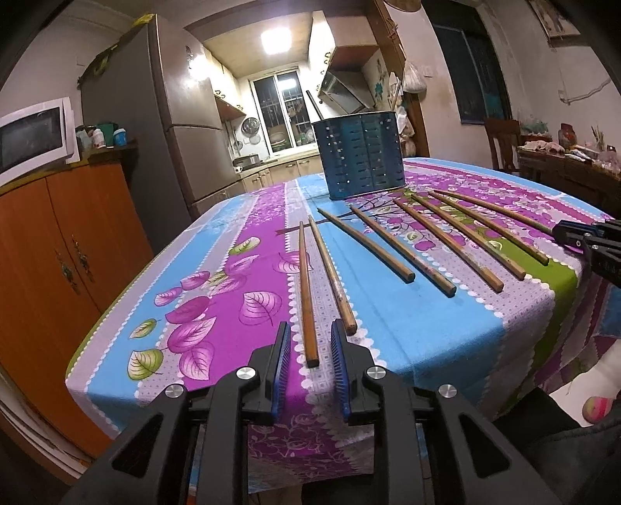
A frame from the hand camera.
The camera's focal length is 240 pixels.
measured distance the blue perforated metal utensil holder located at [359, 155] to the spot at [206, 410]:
39.7 cm
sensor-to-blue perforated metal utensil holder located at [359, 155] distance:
36.5 cm
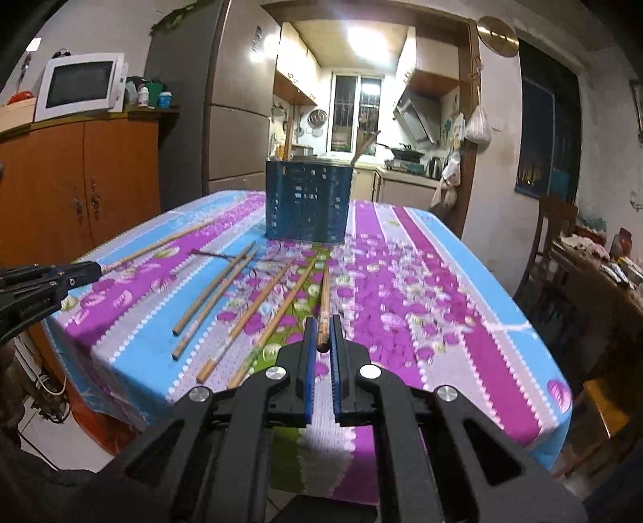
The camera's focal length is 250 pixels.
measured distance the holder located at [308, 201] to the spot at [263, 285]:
17.1 cm
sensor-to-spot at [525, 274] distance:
144.7 cm
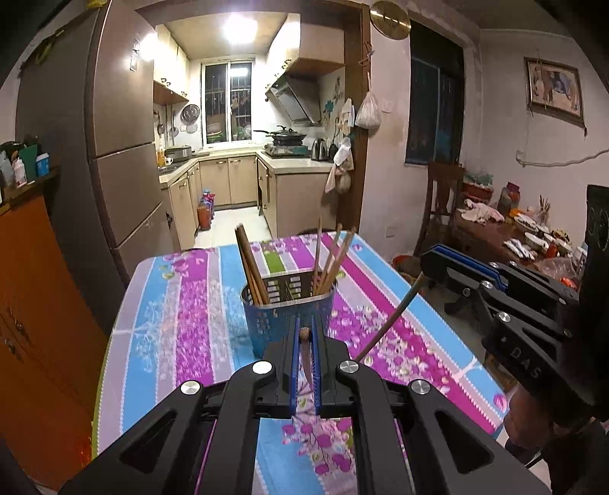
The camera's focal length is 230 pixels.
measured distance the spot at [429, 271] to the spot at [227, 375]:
37.7 cm
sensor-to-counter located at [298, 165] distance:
176.2 cm
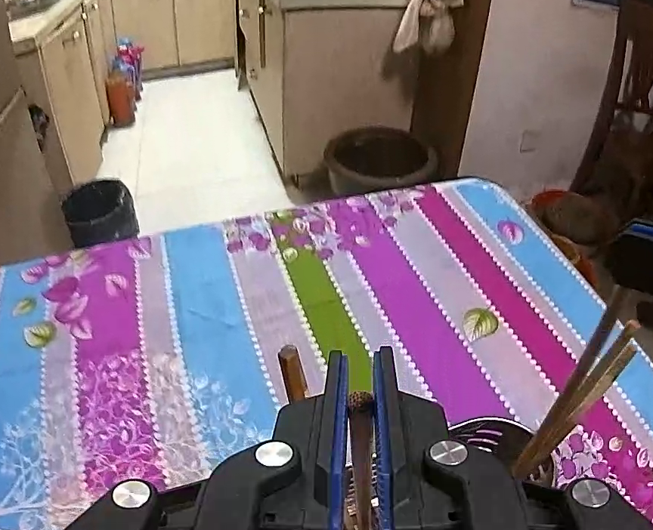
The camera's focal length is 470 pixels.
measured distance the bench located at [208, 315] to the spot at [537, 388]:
35.1 cm
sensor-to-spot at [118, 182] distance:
146.5 cm
